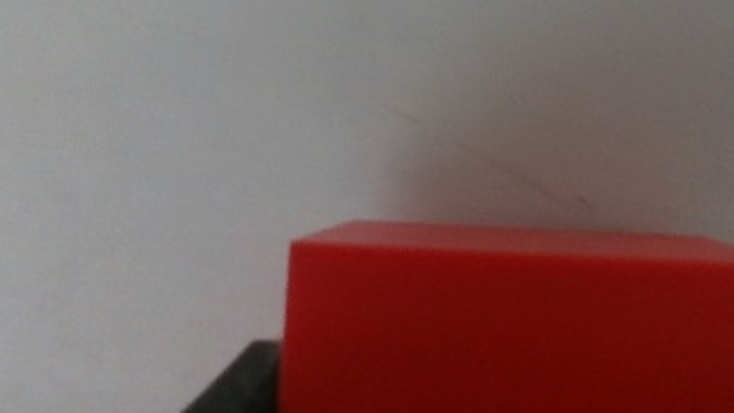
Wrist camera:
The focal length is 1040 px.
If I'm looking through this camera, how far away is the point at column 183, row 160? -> 6.2 inches
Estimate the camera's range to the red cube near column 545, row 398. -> 4.1 inches
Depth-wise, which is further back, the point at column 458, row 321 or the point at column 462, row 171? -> the point at column 462, row 171
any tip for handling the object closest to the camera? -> Grip it squarely on two opposite flat faces so it doesn't twist.
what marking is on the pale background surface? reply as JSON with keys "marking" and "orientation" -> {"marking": "faint dark scratch-like line", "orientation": "diagonal"}
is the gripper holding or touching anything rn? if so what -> can't tell for sure, but a red block is right up close
